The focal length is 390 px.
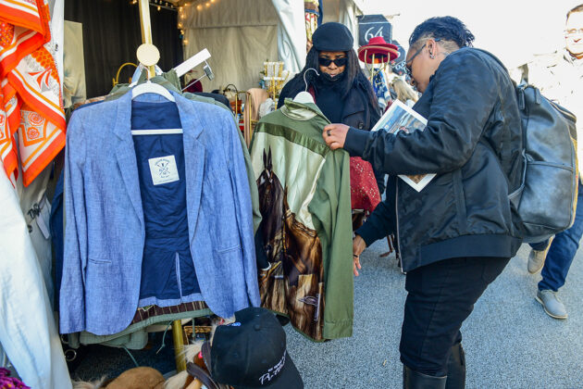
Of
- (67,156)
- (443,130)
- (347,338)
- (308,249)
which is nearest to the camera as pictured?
(443,130)

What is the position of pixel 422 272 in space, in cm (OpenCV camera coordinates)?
(46, 28, 138)

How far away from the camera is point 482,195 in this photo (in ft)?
4.09

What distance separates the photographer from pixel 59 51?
1.57m

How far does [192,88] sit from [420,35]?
3.84 m

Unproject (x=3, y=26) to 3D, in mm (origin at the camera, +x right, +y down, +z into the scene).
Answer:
(-922, -537, 1252)

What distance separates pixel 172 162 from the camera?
152cm

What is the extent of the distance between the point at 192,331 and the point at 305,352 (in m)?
0.79

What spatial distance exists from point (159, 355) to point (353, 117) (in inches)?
76.1

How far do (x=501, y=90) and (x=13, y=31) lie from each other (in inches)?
63.2

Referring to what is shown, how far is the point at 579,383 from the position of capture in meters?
2.19

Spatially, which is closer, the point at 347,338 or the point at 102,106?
the point at 102,106

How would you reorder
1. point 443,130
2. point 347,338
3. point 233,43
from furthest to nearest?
point 233,43
point 347,338
point 443,130

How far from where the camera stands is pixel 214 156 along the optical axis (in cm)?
153

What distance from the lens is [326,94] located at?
2.71m

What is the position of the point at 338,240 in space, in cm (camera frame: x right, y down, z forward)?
(21, 20, 173)

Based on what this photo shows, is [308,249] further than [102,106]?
Yes

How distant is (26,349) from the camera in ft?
4.32

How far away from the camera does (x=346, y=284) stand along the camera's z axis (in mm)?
1769

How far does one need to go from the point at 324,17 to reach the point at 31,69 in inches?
259

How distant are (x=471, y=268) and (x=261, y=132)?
1110 millimetres

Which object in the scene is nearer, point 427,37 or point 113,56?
point 427,37

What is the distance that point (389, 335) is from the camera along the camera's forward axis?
262 centimetres
